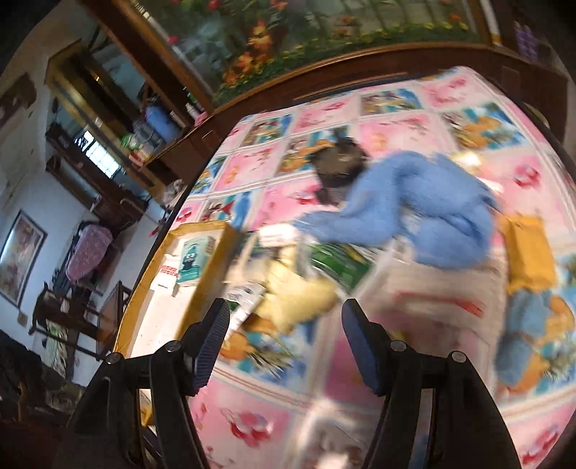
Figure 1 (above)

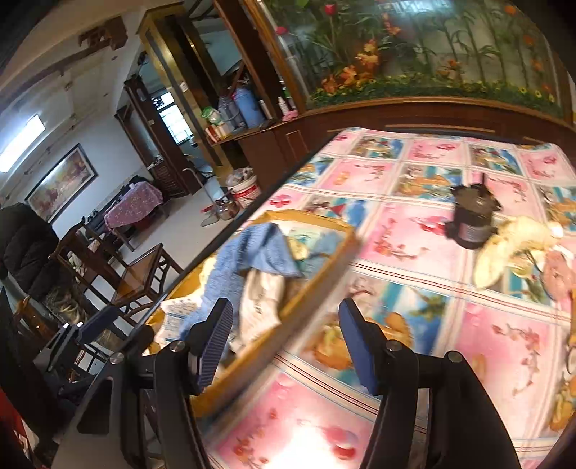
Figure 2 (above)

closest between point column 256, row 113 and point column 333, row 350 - point column 333, row 350
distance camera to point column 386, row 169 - 39.8 centimetres
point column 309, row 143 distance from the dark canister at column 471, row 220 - 147.5 centimetres
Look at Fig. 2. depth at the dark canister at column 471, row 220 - 18.0 centimetres
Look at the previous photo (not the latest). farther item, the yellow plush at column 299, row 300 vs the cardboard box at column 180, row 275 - the cardboard box
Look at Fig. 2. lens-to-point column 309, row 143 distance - 147.6 centimetres
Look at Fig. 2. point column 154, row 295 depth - 104.8 centimetres
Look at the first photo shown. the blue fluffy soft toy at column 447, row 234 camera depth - 12.9 centimetres
